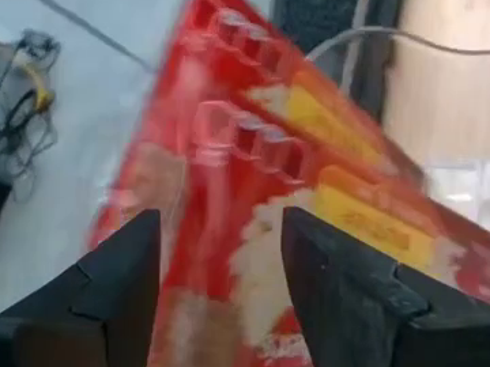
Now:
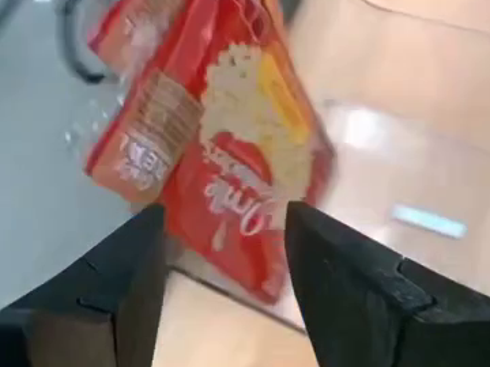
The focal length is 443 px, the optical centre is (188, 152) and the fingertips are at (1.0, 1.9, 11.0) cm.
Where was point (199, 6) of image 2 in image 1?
[204, 184]
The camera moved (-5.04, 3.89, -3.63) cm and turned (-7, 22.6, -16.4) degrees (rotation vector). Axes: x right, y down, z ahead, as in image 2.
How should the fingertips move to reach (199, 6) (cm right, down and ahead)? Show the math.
Match in image 1: (204, 184)
Lens distortion: small
Corrected for the turn = (204, 184) rotated by (7, -22.6, 16.4) degrees = (22, 107)
Shift in x = 22 - 199 = -177 px
Pixels from centre = 22 - 188 = -166 px
Depth = (focal length × move right - pixels from centre × move ahead) / shift = (443 × (-5.04) - (-166) × (-3.63)) / (-177) = (-2232.72 - 602.58) / (-177) = -2835.3 / (-177) = 16.0 cm
Right of the camera = (x - centre x) × depth / focal length = (199 - 188) × 16.0 / 443 = 0.4 cm
Down from the camera = (y - centre y) × depth / focal length = (6 - 152) × 16.0 / 443 = -5.3 cm
From the fingertips = (right, down, depth) - fingertips = (0.4, -5.3, 16.0) - (1.0, 1.9, 11.0) = (-0.6, -7.2, 5.0) cm
Between the fingers? no
